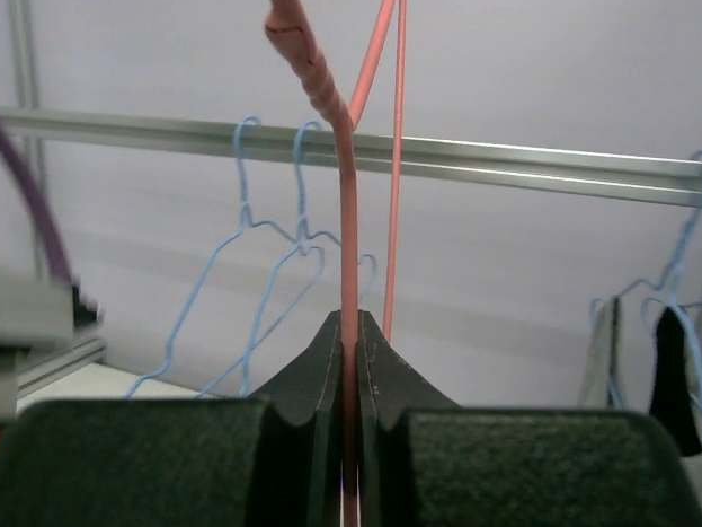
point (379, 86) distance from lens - 670 millimeters
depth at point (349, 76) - 688 millimeters
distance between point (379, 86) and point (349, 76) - 53 millimeters
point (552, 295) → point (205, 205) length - 607 millimeters
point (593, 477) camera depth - 30 millimeters
